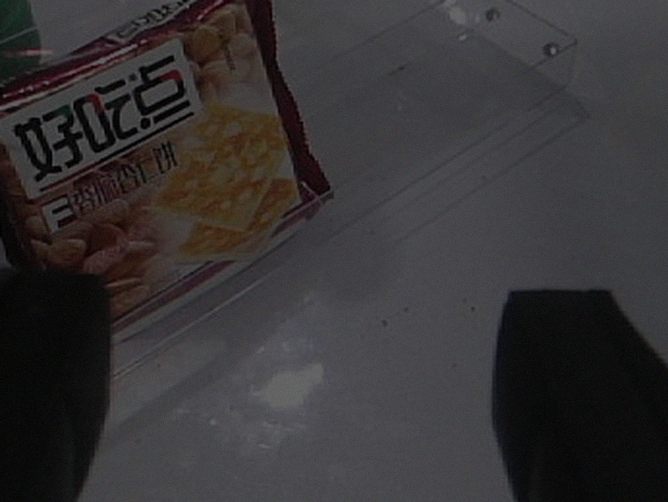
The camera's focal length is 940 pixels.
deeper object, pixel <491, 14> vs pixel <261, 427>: pixel <491, 14>
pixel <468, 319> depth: 43.3 cm
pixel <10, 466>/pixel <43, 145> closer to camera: pixel <10, 466>
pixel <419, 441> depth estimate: 39.6 cm
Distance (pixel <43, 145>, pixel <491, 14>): 29.7 cm
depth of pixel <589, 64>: 54.5 cm
